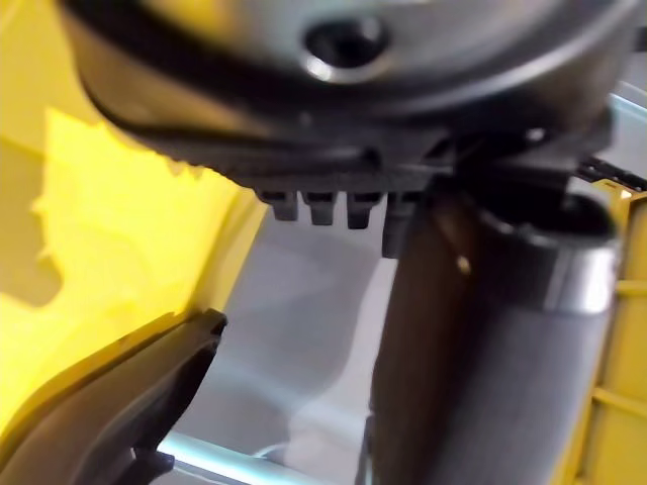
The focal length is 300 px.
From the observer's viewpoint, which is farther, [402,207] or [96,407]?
[96,407]

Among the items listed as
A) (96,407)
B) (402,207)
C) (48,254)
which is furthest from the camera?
(96,407)

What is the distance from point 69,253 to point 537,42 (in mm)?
185

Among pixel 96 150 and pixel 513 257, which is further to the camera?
pixel 96 150

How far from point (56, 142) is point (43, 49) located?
3.3 centimetres

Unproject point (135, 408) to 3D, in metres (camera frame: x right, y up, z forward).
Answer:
(-0.137, -0.101, 0.204)

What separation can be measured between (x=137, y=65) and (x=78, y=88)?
10.8 centimetres

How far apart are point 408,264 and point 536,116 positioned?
31 mm

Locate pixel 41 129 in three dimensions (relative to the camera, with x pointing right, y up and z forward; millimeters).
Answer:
(-108, 47, 107)

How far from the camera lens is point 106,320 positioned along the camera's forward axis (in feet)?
0.631

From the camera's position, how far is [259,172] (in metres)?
0.064

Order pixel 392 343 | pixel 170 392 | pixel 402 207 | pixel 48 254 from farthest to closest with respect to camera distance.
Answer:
pixel 170 392 > pixel 48 254 > pixel 402 207 > pixel 392 343

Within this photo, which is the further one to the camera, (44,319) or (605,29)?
(44,319)

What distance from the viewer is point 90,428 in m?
0.170

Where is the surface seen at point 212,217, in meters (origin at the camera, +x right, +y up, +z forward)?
(-0.130, 0.044, 0.313)

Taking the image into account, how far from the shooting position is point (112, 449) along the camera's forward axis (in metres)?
0.185

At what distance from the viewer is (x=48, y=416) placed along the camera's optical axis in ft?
0.541

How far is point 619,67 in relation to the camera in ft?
0.149

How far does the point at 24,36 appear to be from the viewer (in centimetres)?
8.9

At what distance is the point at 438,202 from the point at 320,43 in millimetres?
30

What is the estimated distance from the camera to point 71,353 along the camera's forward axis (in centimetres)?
16.9

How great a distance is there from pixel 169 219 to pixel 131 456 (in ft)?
0.552

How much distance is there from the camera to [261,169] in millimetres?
62
